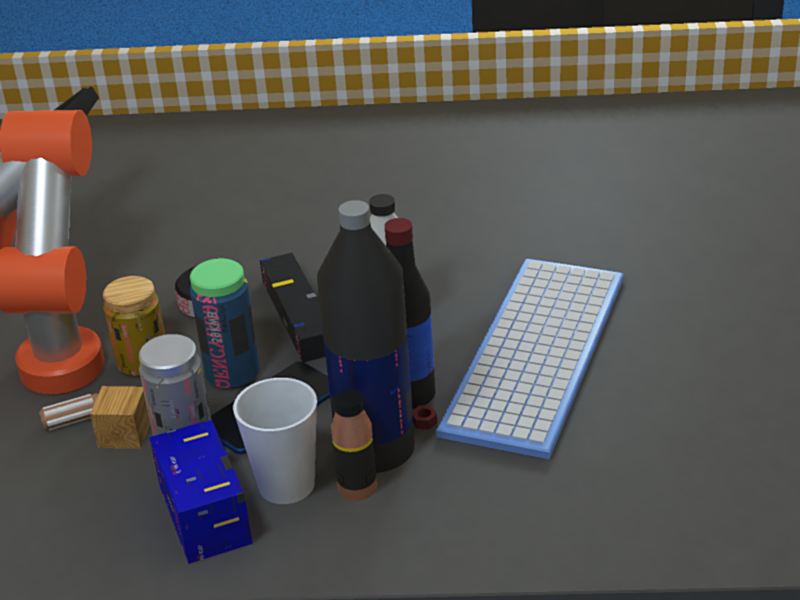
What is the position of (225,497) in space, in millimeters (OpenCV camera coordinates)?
(-175, 198, 1391)

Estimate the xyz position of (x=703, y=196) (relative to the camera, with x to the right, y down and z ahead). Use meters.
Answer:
(0.424, -0.145, 1.944)

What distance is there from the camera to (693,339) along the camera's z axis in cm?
167.8

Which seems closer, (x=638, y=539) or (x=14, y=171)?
(x=638, y=539)

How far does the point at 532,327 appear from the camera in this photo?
5.539 ft

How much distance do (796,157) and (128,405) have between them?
104.4cm

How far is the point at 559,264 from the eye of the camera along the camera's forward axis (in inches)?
70.94

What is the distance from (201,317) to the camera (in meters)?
1.593

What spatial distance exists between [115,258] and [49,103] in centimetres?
46.9

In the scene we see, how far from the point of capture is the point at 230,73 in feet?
7.250

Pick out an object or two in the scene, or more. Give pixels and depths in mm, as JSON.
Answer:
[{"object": "screwdriver", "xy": [67, 412], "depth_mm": 1600}, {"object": "block", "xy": [120, 417], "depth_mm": 1548}]

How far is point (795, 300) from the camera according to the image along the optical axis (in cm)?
173.1

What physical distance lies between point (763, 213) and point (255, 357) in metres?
0.737

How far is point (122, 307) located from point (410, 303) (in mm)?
349

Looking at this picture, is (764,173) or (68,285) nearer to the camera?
(68,285)

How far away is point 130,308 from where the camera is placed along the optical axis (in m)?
1.621

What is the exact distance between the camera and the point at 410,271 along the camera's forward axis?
1514mm

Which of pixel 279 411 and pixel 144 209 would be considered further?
pixel 144 209
